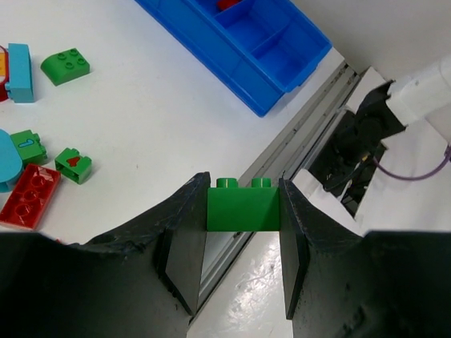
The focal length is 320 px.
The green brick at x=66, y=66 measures 2.0 inches across.
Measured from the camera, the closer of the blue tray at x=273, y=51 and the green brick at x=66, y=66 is the green brick.
